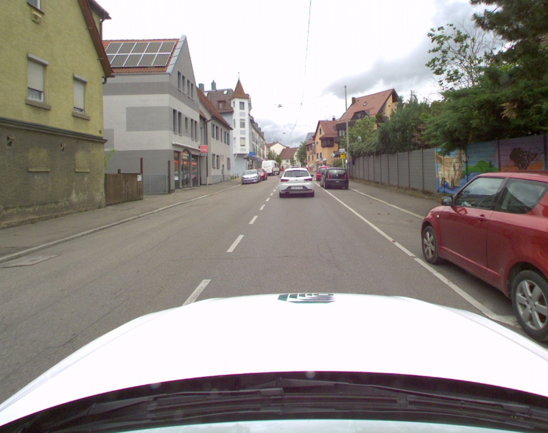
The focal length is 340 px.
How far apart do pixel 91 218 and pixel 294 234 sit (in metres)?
8.15

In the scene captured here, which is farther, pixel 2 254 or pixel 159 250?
pixel 2 254

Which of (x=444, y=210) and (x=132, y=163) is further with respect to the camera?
(x=132, y=163)

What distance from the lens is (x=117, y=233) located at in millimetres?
9525

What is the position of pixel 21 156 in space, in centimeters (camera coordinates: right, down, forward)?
(-749, -184, 1071)

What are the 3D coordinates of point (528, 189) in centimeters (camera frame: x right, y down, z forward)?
(286, -29, 360)

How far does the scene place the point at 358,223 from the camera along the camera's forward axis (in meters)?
8.94

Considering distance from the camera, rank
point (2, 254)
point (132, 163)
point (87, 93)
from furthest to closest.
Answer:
point (132, 163)
point (87, 93)
point (2, 254)

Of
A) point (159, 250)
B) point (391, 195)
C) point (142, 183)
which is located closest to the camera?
point (159, 250)

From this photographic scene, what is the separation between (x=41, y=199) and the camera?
11618 mm

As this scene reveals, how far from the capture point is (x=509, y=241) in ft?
10.9

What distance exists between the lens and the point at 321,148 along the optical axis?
76807mm

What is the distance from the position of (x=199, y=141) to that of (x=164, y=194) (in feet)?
29.0

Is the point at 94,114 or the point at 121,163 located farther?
the point at 121,163

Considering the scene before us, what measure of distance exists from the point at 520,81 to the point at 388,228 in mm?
4184

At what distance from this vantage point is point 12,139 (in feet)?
33.6

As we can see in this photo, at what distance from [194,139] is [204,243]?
2311cm

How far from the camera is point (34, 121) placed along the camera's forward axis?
36.4 feet

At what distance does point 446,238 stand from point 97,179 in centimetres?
1397

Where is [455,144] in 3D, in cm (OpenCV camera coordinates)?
(555, -214, 975)

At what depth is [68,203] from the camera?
13.0 m

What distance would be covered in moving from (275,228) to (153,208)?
8.17 metres

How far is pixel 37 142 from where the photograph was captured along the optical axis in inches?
446
